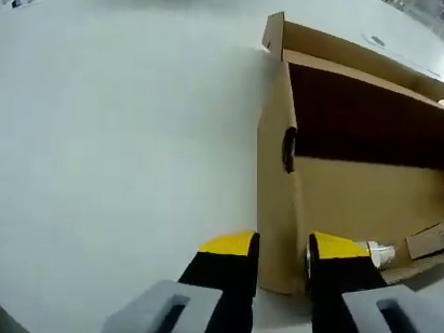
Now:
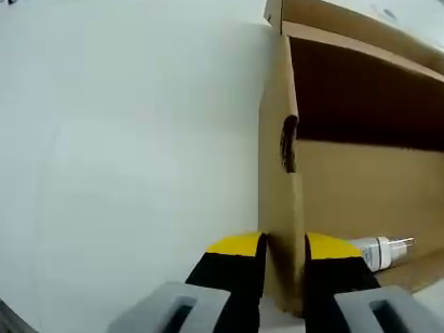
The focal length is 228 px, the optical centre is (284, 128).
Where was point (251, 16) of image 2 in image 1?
[250, 42]
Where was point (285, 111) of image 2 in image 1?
[285, 125]
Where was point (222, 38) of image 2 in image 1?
[223, 61]
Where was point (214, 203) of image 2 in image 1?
[217, 211]
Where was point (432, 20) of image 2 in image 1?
[419, 45]
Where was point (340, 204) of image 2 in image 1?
[333, 214]
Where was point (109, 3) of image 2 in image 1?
[115, 19]
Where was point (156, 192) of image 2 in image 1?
[161, 200]
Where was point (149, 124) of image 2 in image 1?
[156, 137]
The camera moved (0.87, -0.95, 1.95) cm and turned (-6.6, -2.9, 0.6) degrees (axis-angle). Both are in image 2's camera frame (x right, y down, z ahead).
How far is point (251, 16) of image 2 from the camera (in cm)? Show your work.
Same point in image 1: (250, 42)
Lens distortion: too large to triangulate
Depth by eye ≈ 29.3 cm
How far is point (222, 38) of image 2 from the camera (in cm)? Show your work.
Same point in image 1: (223, 61)
Lens distortion: too large to triangulate
Depth by eye ≈ 25.5 cm
